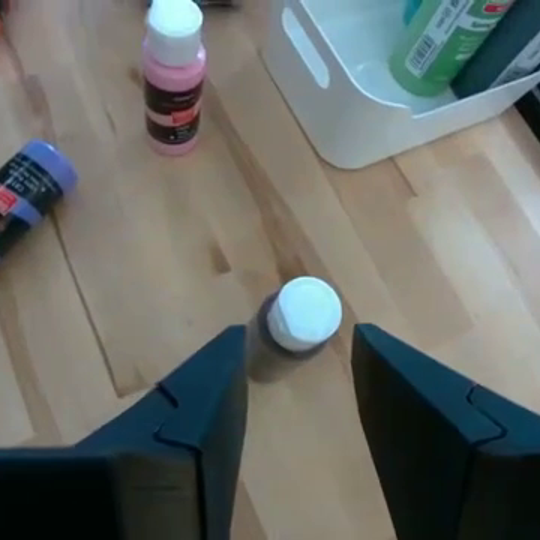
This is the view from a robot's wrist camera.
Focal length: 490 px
[request] In a top-to-bottom list of what's in the photo, would the white cap at [305, 314] be placed after the pink bottle at [174, 54]?
[reply] yes
[request] If you edit the photo so the pink bottle at [174, 54] and the white cap at [305, 314] trade places, would the white cap at [305, 314] then be on the left or right of the pink bottle at [174, 54]?
[reply] left
[request] If this photo were turned upside down, would the white cap at [305, 314] show up to the left or right of the pink bottle at [174, 54]?
[reply] left
